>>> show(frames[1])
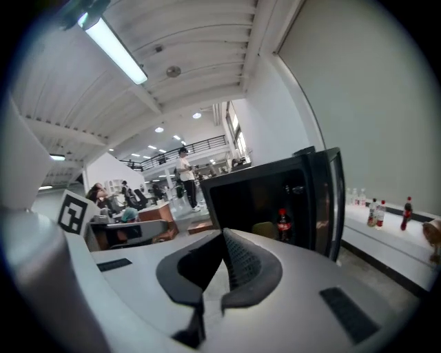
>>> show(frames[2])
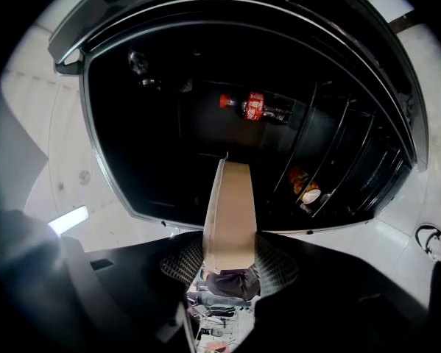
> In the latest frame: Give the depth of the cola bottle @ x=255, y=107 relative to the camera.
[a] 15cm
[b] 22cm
b
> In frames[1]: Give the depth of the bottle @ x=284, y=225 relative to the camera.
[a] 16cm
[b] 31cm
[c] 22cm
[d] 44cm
d
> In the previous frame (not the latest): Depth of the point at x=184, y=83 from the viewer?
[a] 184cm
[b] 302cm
a
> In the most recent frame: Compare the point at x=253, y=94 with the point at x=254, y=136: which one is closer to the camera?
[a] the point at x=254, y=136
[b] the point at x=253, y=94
b
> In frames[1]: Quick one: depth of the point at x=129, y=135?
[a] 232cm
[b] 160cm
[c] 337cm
a
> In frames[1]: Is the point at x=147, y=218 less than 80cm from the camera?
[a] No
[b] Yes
a
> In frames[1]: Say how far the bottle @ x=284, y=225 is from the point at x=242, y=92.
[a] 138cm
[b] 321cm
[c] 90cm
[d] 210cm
b
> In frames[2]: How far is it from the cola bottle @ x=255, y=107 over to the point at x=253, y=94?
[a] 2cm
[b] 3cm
b
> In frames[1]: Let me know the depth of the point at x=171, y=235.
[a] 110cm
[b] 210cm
b
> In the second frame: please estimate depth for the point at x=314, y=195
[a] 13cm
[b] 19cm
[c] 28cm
c
